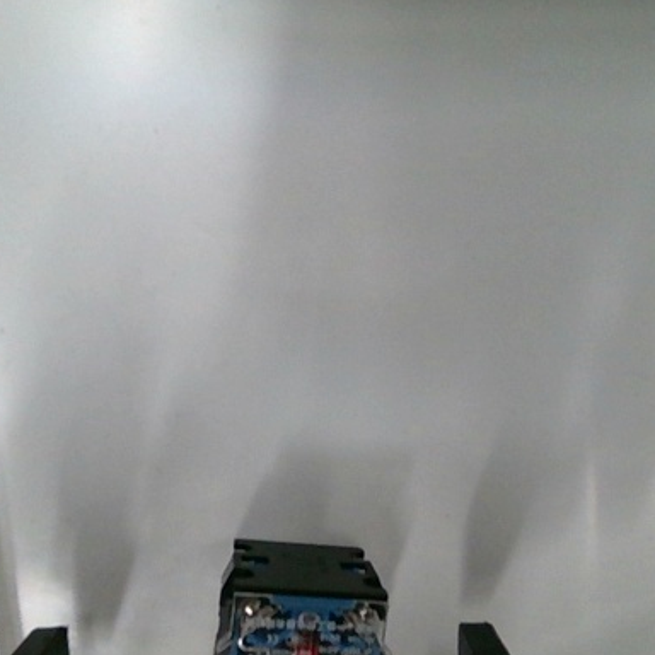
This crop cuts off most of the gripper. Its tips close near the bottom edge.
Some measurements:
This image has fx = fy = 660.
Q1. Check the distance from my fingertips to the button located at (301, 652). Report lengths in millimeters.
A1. 32 millimeters.

